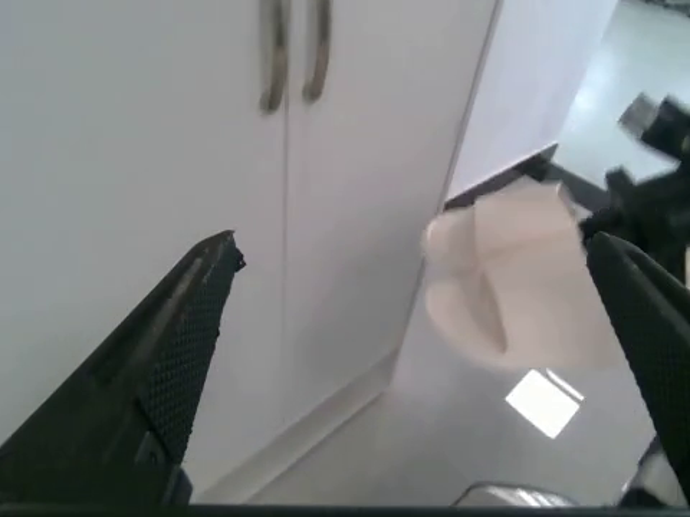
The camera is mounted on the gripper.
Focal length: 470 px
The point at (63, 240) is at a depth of 25.7 cm.
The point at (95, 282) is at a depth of 28.3 cm.
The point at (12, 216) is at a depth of 23.3 cm.
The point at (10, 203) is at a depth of 23.0 cm.
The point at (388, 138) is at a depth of 41.7 cm.
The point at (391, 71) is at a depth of 37.5 cm.
